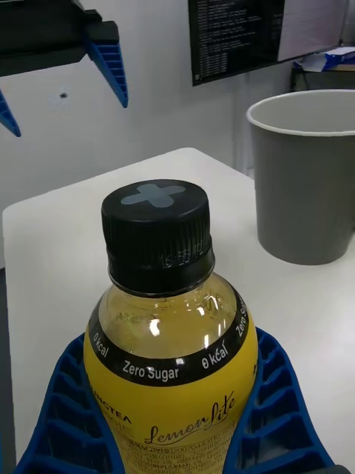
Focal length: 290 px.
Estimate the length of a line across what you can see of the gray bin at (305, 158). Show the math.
Actual span ≈ 28.4 cm
Edges: (301, 92), (301, 263)
Span in the image = 263 - 92 = 171 px
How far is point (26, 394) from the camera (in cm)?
36.2
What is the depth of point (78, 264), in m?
0.56
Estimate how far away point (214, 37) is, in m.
1.35
